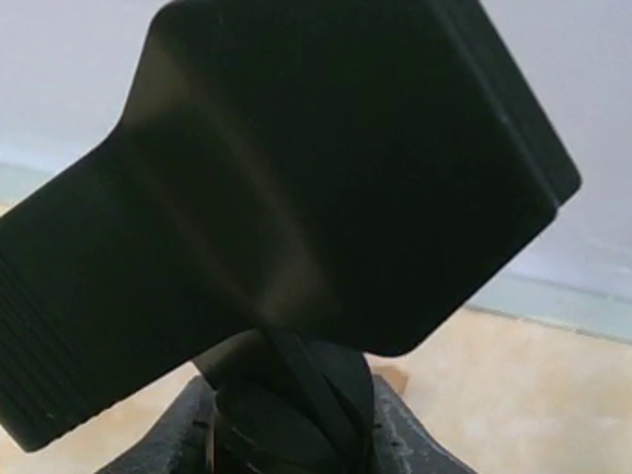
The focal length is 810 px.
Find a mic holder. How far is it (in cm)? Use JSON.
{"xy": [274, 166], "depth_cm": 8.6}
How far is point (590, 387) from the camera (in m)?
0.328
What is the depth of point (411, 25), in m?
0.080
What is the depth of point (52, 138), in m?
0.375
